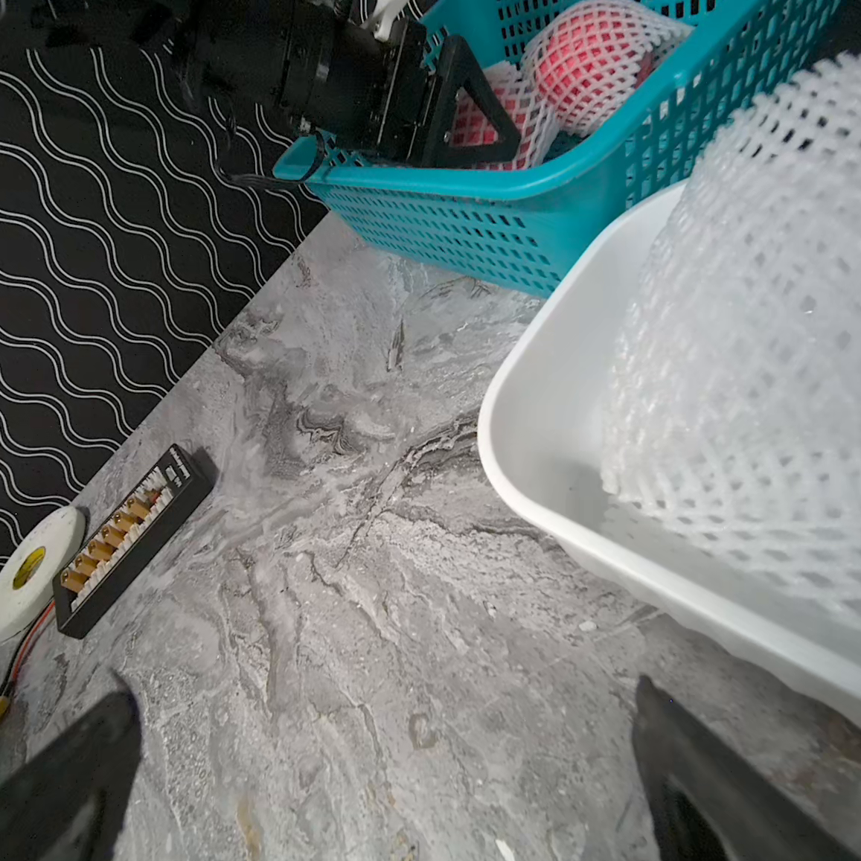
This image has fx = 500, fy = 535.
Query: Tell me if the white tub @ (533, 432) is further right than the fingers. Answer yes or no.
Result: yes
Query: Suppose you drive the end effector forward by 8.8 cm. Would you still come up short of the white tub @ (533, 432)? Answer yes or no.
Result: yes
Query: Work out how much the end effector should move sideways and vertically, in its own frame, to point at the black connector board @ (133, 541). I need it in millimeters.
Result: Move the gripper 193 mm left and 142 mm down.
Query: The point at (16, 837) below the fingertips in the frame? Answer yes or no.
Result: Yes.
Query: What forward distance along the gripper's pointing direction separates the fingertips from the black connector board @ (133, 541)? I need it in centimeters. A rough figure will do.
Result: The black connector board @ (133, 541): 24 cm.
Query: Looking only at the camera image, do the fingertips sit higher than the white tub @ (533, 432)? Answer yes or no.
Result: No.
